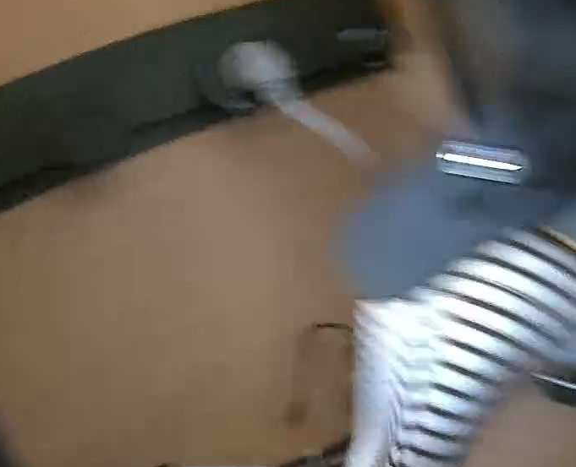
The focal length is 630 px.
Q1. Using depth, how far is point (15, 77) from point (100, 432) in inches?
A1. 10.2 inches

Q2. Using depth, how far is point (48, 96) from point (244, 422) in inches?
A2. 10.8 inches

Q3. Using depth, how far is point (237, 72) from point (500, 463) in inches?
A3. 13.5 inches

